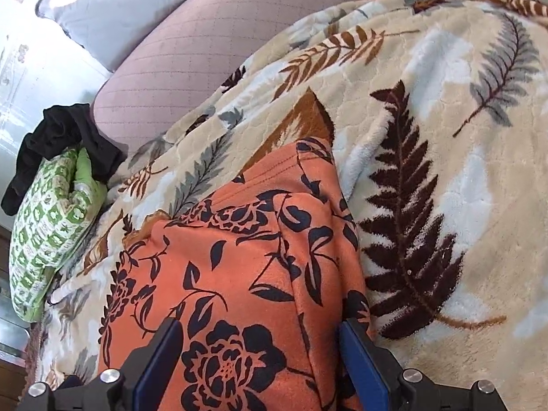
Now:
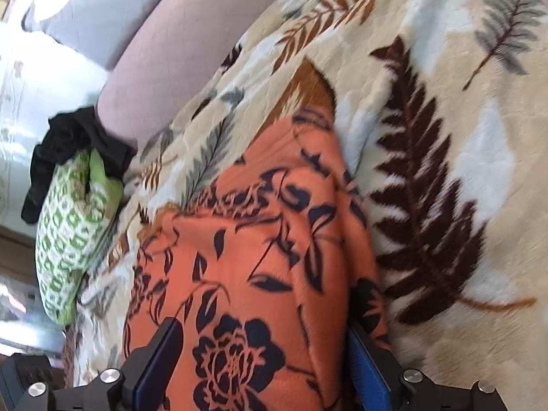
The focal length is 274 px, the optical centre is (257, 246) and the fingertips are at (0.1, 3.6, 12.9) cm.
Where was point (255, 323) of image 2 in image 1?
[255, 329]
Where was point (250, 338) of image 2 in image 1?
[248, 343]
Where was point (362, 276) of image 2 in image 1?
[353, 293]
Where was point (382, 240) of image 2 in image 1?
[369, 264]
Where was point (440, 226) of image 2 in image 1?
[423, 254]
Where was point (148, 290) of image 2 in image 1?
[132, 294]
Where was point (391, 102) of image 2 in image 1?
[385, 141]
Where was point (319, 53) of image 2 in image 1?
[323, 86]
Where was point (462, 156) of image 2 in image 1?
[447, 195]
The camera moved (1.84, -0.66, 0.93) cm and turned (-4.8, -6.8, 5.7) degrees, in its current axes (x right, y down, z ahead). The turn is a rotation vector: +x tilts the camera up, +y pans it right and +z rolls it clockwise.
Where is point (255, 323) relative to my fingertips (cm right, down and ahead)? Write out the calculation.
Match in image 1: (255, 329)
Lens distortion: small
Without the rotation = (255, 329) rotated by (4.8, 6.8, -5.7) degrees = (294, 303)
Parallax in x = 294 - 255 = 39 px
Pixels from centre = 294 - 257 = 37 px
Depth = (focal length × move right - pixels from centre × move ahead) / parallax = (274 × 1.84 - 37 × 0.93) / 39 = (504.16 - 34.41) / 39 = 469.75 / 39 = 12.0 cm
Right of the camera = (x - centre x) × depth / focal length = (255 - 257) × 12.0 / 274 = -0.1 cm
Down from the camera = (y - centre y) × depth / focal length = (323 - 246) × 12.0 / 274 = 3.4 cm
From the fingertips = (right, down, depth) - fingertips = (-0.1, 3.4, 12.0) - (0.1, 3.6, 12.9) = (-0.2, -0.2, -0.9) cm
Is that point where the fingertips would close? yes
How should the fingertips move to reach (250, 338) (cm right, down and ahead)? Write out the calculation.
Match in image 1: (248, 343)
Lens distortion: small
Without the rotation = (248, 343) rotated by (4.8, 6.8, -5.7) degrees = (289, 317)
Parallax in x = 289 - 250 = 39 px
Pixels from centre = 289 - 257 = 32 px
Depth = (focal length × move right - pixels from centre × move ahead) / parallax = (274 × 1.84 - 32 × 0.93) / 39 = (504.16 - 29.76) / 39 = 474.4 / 39 = 12.2 cm
Right of the camera = (x - centre x) × depth / focal length = (250 - 257) × 12.2 / 274 = -0.3 cm
Down from the camera = (y - centre y) × depth / focal length = (338 - 246) × 12.2 / 274 = 4.1 cm
From the fingertips = (right, down, depth) - fingertips = (-0.3, 4.1, 12.2) - (0.1, 3.6, 12.9) = (-0.4, 0.5, -0.7) cm
Is that point where the fingertips would close? yes
